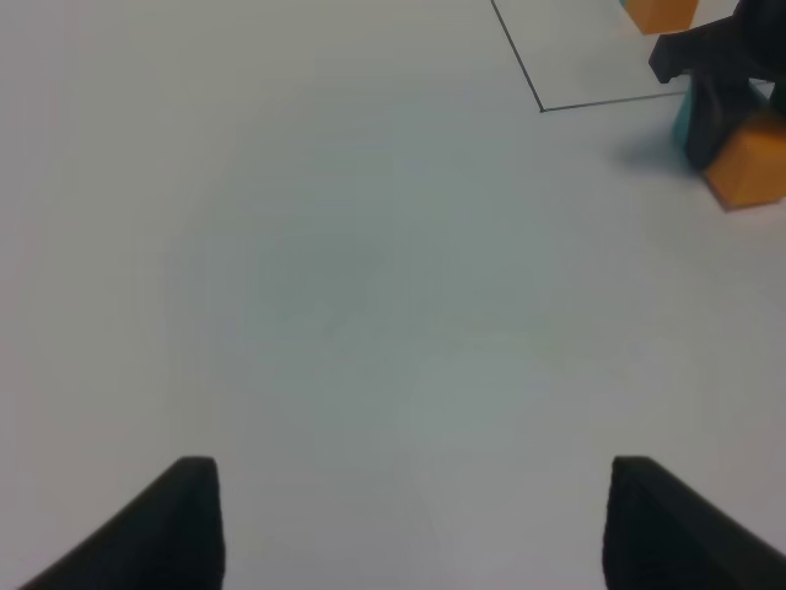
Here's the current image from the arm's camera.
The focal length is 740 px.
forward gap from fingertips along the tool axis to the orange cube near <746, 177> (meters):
0.35
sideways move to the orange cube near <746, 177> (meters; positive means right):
+0.21
